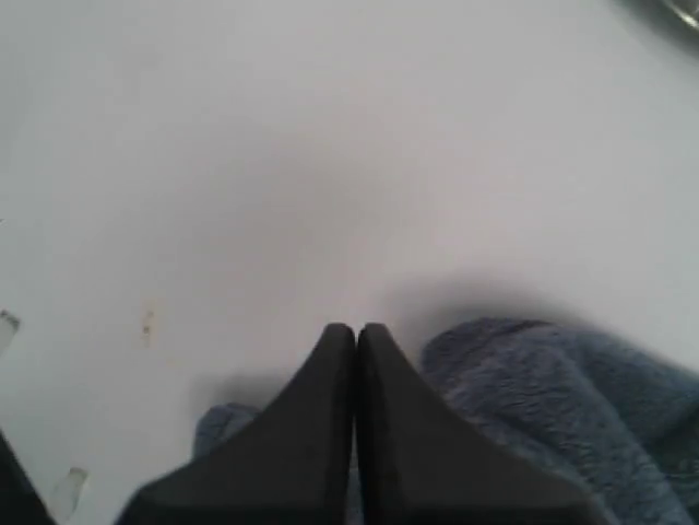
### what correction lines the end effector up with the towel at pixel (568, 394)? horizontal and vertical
Needs 69 millimeters to the right and 32 millimeters down to point at the towel at pixel (568, 394).

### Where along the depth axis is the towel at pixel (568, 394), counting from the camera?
I'd estimate 172 millimeters.

